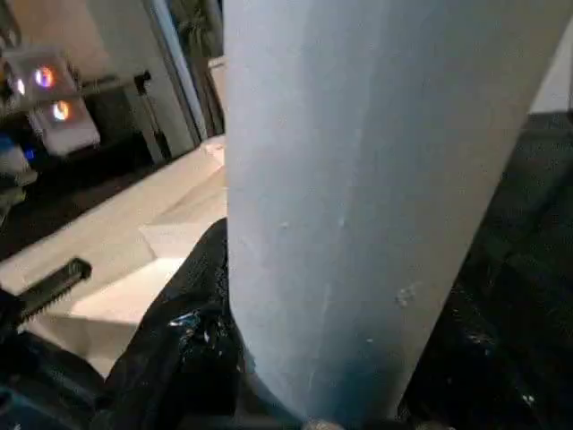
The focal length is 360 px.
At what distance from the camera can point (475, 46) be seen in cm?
4.0

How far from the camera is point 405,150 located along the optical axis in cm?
4.6

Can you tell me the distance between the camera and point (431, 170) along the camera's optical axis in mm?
47

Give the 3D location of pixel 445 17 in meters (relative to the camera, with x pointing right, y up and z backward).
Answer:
(0.017, 0.022, -0.039)

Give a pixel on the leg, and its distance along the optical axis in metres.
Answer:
[376, 179], 0.048 metres

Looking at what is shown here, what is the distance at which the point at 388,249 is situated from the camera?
0.173ft

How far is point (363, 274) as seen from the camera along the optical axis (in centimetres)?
5.5

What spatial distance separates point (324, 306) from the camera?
2.29 inches

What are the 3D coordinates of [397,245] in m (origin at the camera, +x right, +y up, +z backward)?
(0.016, -0.004, -0.053)

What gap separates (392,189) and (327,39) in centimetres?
2.1

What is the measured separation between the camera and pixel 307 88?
0.045 metres

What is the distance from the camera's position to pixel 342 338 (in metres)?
0.061
